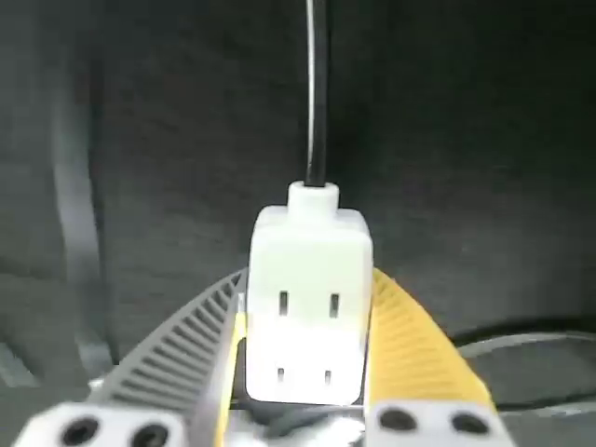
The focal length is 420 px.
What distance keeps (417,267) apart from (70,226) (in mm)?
133

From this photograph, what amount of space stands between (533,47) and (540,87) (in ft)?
0.04

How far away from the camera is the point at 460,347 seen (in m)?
0.16

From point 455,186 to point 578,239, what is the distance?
0.142 ft

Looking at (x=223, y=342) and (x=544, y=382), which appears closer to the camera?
(x=223, y=342)

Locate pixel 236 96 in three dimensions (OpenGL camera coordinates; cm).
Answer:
(-1.7, 3.9, -13.6)

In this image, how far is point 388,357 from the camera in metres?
0.09

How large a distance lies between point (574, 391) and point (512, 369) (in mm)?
25

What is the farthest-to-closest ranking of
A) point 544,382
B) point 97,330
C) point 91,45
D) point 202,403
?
point 97,330 → point 544,382 → point 91,45 → point 202,403

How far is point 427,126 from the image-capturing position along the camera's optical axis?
13.1 cm

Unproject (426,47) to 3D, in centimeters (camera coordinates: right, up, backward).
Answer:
(4.0, 4.9, -12.2)

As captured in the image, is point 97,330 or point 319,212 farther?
point 97,330

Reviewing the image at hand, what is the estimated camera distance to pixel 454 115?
128mm

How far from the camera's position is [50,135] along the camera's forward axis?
15.2 centimetres

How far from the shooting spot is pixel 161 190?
154 mm

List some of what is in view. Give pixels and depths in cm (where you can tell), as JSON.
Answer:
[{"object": "cord", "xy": [317, 92]}, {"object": "white socket", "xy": [311, 298], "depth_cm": 11.0}]

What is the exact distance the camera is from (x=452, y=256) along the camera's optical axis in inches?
5.75

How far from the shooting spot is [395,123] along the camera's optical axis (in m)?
0.13
